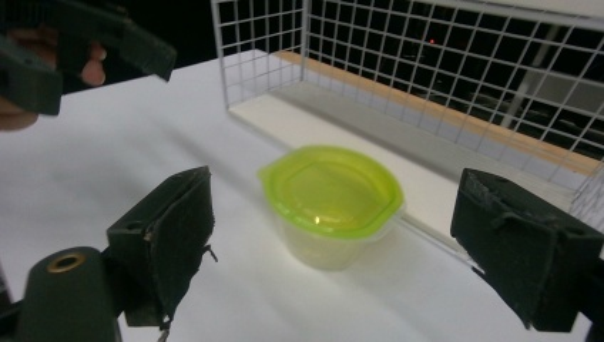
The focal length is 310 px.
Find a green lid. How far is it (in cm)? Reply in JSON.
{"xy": [332, 191], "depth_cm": 24.3}
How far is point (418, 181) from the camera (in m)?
0.32
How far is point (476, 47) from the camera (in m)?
0.41
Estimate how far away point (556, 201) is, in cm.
30.7
